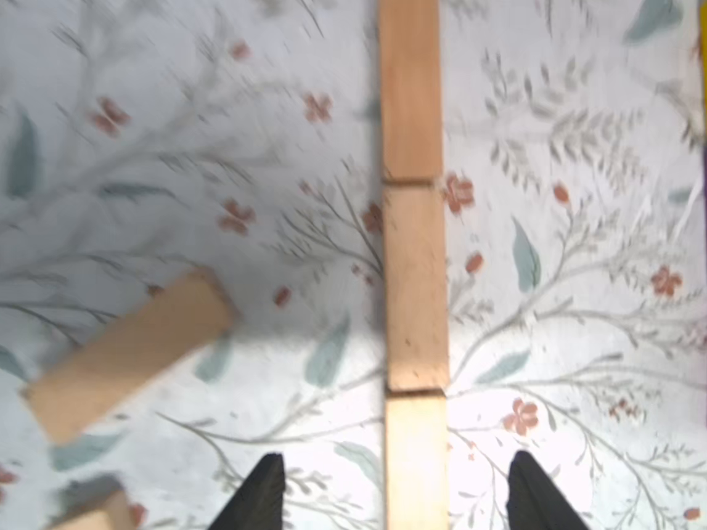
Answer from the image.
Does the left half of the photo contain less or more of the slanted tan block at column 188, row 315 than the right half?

more

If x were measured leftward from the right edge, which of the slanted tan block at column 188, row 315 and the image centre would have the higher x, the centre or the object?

the object

